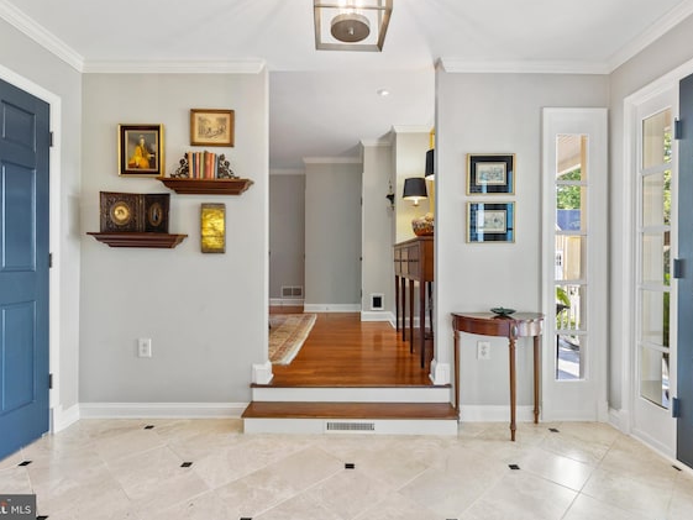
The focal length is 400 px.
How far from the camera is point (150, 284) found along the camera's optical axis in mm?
2928

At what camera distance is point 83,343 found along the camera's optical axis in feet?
9.56

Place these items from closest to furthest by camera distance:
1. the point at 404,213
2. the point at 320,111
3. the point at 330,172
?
the point at 320,111 → the point at 404,213 → the point at 330,172

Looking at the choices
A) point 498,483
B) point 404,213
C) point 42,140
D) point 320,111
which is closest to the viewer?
point 498,483

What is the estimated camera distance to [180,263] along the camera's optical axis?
2.93 metres

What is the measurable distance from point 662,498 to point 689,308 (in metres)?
1.02

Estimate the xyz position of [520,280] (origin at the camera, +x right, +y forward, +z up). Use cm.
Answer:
(127, 291, -15)

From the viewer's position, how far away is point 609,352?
2876 mm

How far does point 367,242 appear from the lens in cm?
575

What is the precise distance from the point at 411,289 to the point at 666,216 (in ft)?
6.43

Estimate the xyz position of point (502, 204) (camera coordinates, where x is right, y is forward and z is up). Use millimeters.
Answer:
(1131, 2891, 405)

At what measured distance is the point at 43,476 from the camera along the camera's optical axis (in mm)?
2154

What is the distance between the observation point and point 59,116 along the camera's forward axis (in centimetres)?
269

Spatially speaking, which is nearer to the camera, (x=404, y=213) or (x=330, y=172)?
(x=404, y=213)

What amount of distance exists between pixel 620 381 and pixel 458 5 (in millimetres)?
2659

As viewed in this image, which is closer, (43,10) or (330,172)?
(43,10)

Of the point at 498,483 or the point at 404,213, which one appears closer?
the point at 498,483

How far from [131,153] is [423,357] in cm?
273

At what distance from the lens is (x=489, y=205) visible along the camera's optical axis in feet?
9.50

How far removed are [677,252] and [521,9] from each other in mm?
1677

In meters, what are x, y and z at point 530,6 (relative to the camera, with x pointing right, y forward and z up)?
(1.06, 2.28, 1.45)

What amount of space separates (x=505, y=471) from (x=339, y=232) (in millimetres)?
4782

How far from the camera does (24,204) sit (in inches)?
96.0
